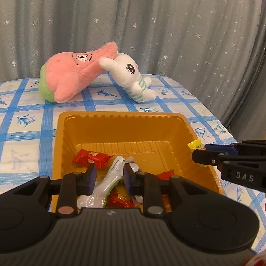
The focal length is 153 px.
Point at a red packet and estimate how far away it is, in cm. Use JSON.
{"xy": [92, 158], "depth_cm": 25.8}
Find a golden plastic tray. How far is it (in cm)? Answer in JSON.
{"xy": [125, 127], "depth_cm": 30.8}
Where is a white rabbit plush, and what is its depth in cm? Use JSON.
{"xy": [131, 75], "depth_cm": 37.9}
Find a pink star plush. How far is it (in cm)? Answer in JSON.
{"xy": [73, 71], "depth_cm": 35.8}
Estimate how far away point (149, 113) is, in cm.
30.8
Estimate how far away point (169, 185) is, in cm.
8.9
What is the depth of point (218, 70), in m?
0.815
